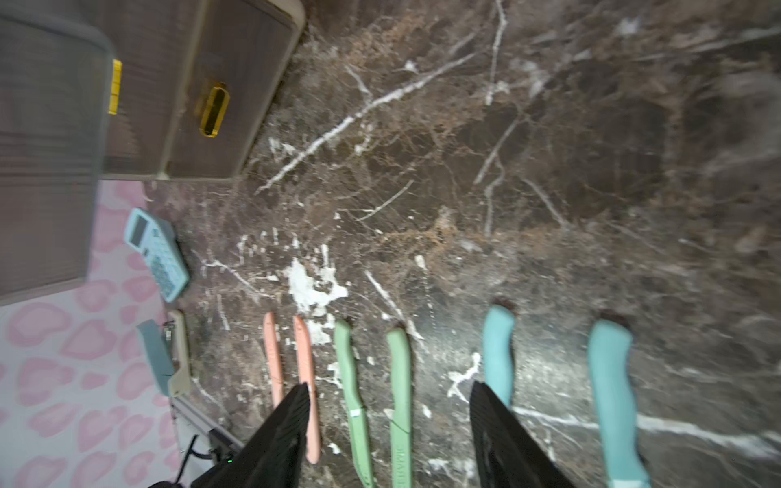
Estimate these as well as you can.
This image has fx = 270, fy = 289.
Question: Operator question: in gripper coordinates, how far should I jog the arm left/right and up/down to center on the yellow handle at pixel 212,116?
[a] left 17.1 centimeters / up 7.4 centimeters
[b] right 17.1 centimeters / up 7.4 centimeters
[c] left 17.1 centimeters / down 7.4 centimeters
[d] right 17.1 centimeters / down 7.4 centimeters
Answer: a

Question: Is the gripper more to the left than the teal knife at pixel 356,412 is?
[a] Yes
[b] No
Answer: b

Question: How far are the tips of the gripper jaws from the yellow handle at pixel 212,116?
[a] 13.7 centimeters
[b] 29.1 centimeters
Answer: b

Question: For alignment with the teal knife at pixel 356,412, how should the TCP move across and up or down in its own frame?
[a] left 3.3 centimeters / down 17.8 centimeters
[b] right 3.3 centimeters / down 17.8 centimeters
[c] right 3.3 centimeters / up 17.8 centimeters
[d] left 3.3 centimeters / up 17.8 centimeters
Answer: a

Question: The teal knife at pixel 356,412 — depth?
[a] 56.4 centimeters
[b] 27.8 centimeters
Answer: b

